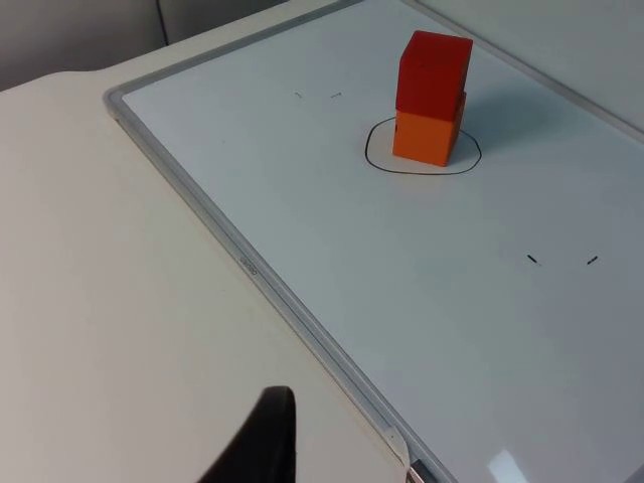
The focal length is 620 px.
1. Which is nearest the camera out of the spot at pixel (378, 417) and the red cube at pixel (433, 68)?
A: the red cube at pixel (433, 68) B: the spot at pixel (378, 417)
B
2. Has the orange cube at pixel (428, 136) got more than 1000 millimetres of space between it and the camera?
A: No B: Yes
A
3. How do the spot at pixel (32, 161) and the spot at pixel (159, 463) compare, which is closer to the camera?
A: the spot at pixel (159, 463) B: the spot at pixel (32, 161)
A
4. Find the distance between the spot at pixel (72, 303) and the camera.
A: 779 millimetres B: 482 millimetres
B
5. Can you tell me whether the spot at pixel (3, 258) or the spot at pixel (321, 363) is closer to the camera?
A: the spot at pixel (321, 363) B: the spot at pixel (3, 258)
A
